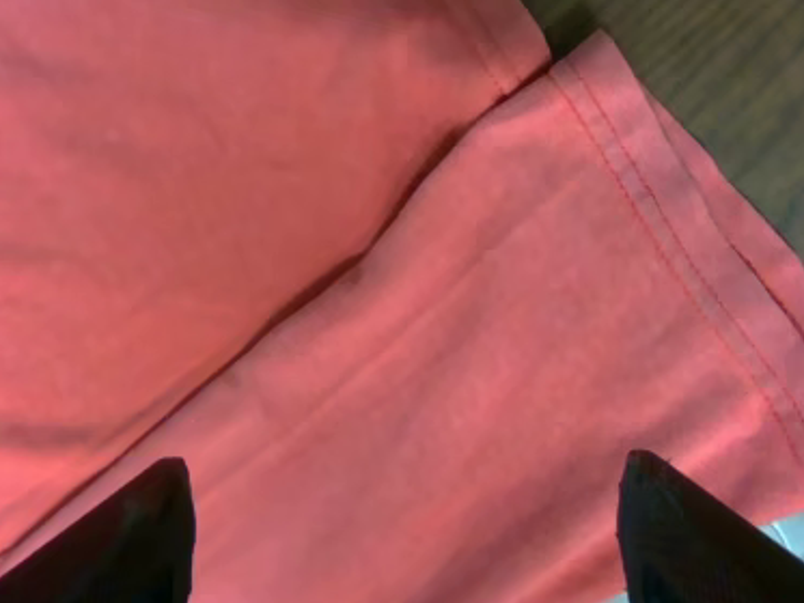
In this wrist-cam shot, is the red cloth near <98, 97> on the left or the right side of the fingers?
Left
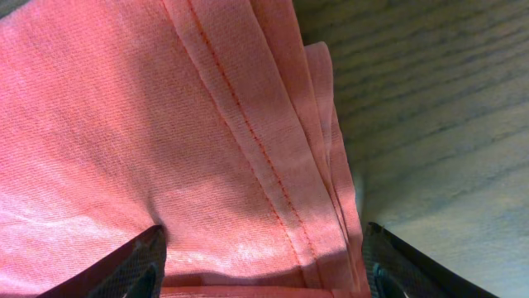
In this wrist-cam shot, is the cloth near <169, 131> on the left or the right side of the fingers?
Left
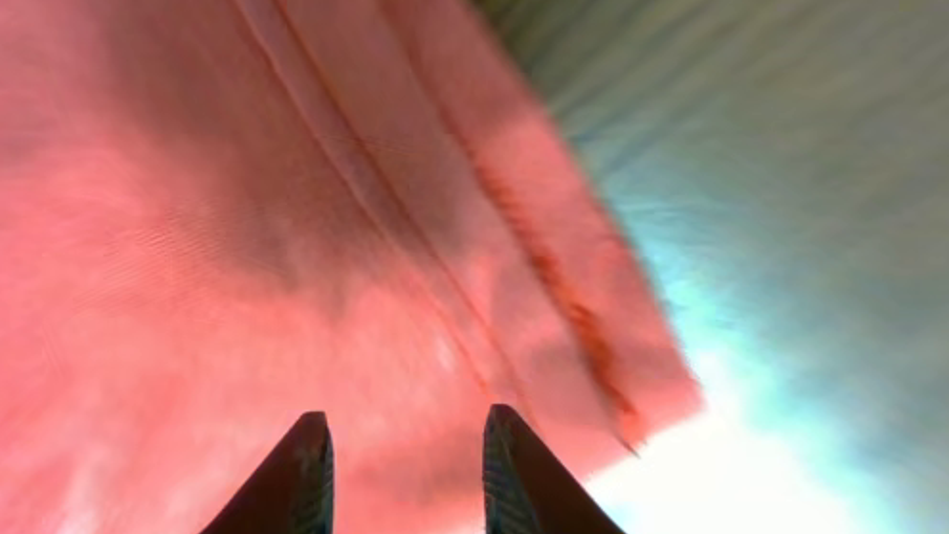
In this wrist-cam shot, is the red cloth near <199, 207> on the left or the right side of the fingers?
Left
